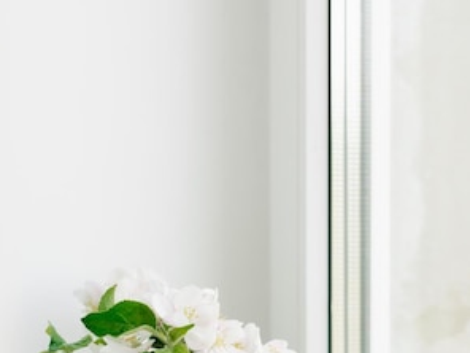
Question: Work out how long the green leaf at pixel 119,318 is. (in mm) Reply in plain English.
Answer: Roughly 45 millimetres.

